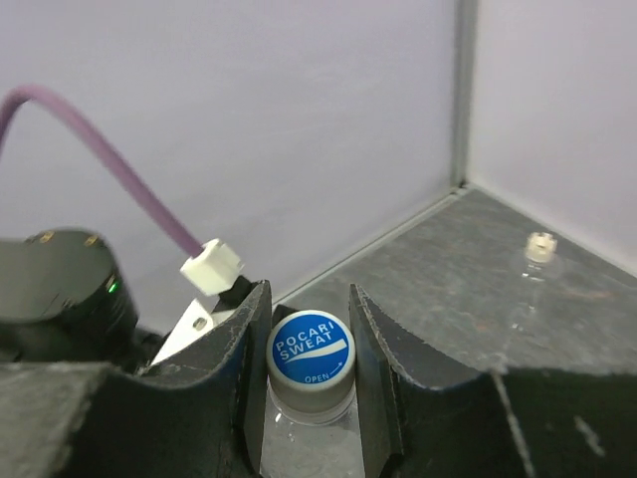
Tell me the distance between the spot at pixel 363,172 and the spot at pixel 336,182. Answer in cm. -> 6.5cm
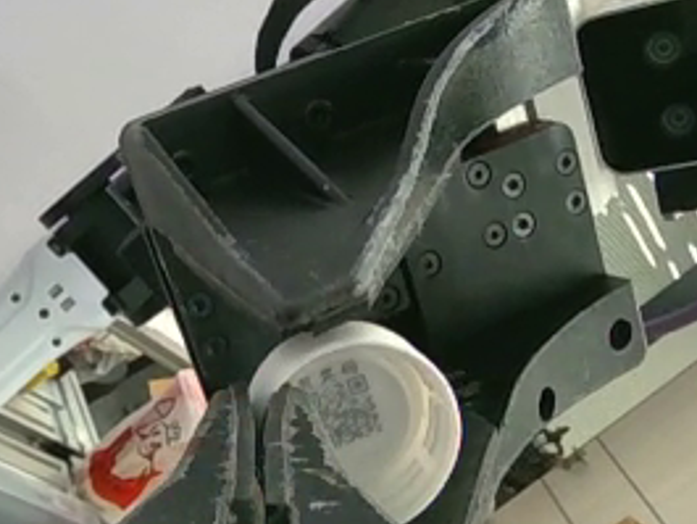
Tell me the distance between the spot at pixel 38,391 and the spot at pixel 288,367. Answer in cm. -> 106.2cm
